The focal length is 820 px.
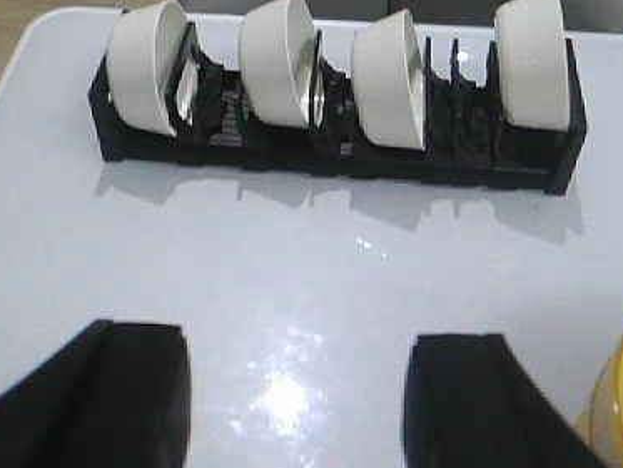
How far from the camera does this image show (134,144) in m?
0.702

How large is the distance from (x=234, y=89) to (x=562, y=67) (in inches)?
11.60

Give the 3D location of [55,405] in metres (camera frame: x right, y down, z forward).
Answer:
(-0.028, 0.018, 0.090)

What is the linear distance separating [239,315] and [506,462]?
0.536 m

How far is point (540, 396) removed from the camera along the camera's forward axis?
99 mm

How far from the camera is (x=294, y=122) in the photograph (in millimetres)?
679

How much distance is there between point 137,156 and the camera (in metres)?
0.710

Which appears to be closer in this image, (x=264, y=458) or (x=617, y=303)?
(x=264, y=458)

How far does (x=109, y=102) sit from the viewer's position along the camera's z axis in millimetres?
674

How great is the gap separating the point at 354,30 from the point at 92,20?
0.271 m

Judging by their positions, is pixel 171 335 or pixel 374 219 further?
pixel 374 219

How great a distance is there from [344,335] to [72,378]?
0.517 metres

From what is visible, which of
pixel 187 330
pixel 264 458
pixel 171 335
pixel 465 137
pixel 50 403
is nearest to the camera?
pixel 50 403

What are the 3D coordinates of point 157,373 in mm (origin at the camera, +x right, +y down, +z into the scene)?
(-19, 17, 104)

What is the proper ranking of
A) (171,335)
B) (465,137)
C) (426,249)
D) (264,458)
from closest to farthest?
(171,335) → (264,458) → (426,249) → (465,137)

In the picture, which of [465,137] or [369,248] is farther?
[465,137]

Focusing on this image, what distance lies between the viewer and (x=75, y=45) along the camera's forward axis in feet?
2.661

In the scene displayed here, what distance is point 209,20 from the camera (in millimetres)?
833

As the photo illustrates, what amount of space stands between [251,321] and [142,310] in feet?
0.270

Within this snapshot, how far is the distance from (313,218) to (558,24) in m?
0.243

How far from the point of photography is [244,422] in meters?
0.561

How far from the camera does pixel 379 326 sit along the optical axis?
61.1cm

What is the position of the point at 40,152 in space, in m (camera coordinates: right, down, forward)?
(-0.238, -0.071, 0.717)
